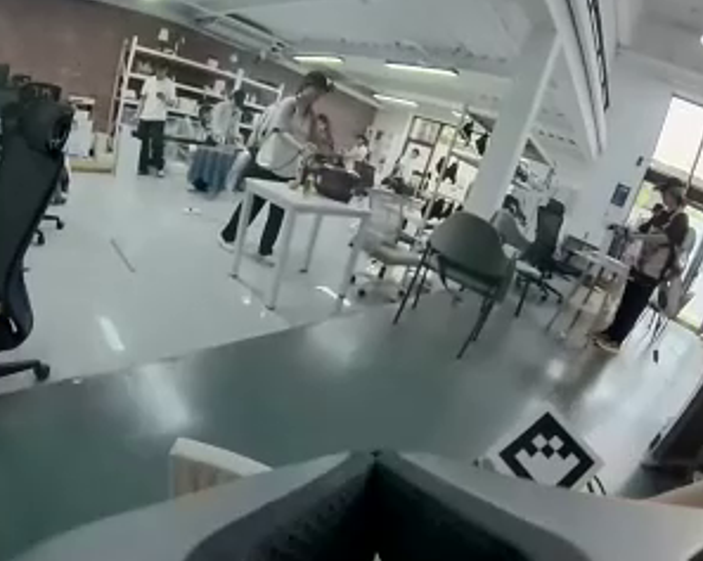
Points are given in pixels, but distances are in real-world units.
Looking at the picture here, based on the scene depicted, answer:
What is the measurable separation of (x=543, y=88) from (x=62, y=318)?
364.5 cm

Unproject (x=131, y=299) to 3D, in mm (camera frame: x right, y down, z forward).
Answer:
(-1320, 112, 1959)

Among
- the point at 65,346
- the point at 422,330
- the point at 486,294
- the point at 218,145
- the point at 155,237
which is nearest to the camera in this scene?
the point at 65,346

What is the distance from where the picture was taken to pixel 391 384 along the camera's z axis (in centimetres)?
155.7

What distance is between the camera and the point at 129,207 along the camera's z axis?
3351 millimetres

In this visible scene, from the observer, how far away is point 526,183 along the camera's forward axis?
364.7 centimetres

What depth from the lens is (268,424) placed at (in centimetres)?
112.3

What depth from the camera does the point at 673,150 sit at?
17.629ft

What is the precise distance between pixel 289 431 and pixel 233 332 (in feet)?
3.325

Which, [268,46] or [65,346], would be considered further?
[268,46]

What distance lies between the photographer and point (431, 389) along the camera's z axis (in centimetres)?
160.8

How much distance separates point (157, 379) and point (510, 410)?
154.9cm

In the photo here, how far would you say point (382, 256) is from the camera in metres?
2.982

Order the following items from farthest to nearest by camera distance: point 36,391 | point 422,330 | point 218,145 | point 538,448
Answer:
point 218,145 → point 422,330 → point 36,391 → point 538,448

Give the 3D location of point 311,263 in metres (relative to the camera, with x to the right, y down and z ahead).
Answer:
(-0.384, -0.158, 3.379)

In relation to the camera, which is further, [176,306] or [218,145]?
[218,145]

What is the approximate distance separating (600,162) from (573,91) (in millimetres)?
3774

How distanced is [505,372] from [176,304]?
2.022 metres

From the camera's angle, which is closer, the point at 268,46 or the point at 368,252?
the point at 368,252

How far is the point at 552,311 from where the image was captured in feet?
11.606

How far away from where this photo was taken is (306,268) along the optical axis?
323.5 cm

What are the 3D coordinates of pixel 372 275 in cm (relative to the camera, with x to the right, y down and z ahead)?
(20.8, -4.7, 349.6)

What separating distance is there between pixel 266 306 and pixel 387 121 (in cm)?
351.9
